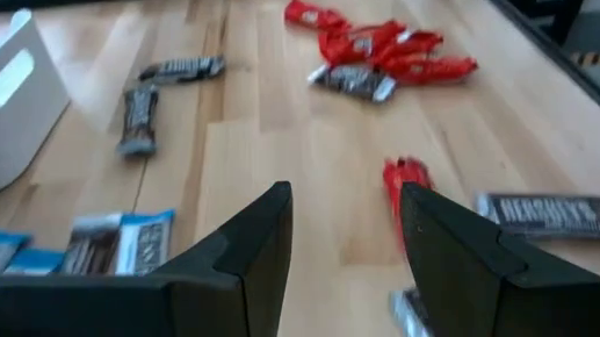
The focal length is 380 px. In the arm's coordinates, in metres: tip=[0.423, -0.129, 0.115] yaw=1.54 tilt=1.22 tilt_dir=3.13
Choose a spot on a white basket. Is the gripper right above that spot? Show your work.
White basket: pixel (1, 87)
Spot straight below the gripper: below the picture
Error right in the picture ≈ -0.240 m
Error up in the picture ≈ 0.155 m
Picture right, in the arm's axes = (cos(yaw), sin(yaw)) = (cos(1.54), sin(1.54)) = (0.031, 1.000)
Picture up, in the arm's axes = (-sin(yaw), cos(yaw)) = (-1.000, 0.031)
Move = error right × picture right + error up × picture up = -0.240 × (0.031, 1.000) + 0.155 × (-1.000, 0.031) = (-0.162, -0.235) m
New position = tip + move = (0.423, -0.129) + (-0.162, -0.235) = (0.261, -0.364) m
Distance to move = √((-0.162)² + (-0.235)²) = 0.285 m
Lined up (within 0.02 m)? 0.285 ≥ 0.02, so no
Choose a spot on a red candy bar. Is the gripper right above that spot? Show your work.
Red candy bar: pixel (308, 15)
Spot straight below the gripper: below the picture
Error right in the picture ≈ -0.020 m
Error up in the picture ≈ 0.324 m
Picture right, in the arm's axes = (cos(yaw), sin(yaw)) = (cos(1.54), sin(1.54)) = (0.031, 1.000)
Picture up, in the arm's axes = (-sin(yaw), cos(yaw)) = (-1.000, 0.031)
Move = error right × picture right + error up × picture up = -0.020 × (0.031, 1.000) + 0.324 × (-1.000, 0.031) = (-0.325, -0.010) m
New position = tip + move = (0.423, -0.129) + (-0.325, -0.010) = (0.098, -0.139) m
Distance to move = √((-0.325)² + (-0.010)²) = 0.325 m
Lined up (within 0.02 m)? 0.325 ≥ 0.02, so no
